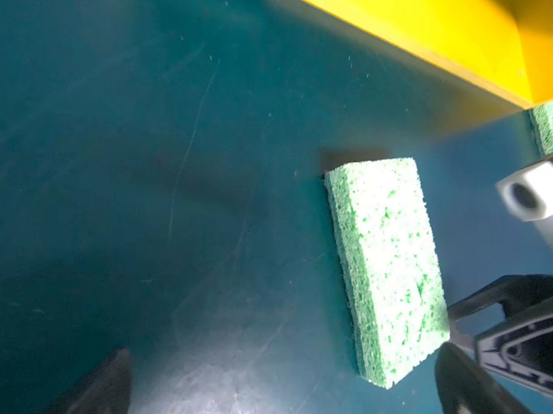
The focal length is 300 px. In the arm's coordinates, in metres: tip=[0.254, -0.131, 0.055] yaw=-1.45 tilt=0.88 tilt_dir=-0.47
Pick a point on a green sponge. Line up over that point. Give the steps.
Green sponge: pixel (384, 239)
Where the gripper would land: (219, 323)
Offset right in the image ≈ 0.089 m
Offset up in the image ≈ 0.035 m
Image right, in the arm's axes = (cos(yaw), sin(yaw)) = (cos(-1.45), sin(-1.45)) = (0.121, -0.993)
Image up, in the arm's axes = (-sin(yaw), cos(yaw)) = (0.993, 0.121)
Move = offset right * image right + offset up * image up = 0.089 * (0.121, -0.993) + 0.035 * (0.993, 0.121) = (0.046, -0.084) m
Goal = tip + move = (0.254, -0.131) + (0.046, -0.084) = (0.300, -0.215) m
Distance to move = sqrt(0.046^2 + (-0.084)^2) = 0.096 m
Lined up already (within 0.02 m)? 0.096 >= 0.02, so no
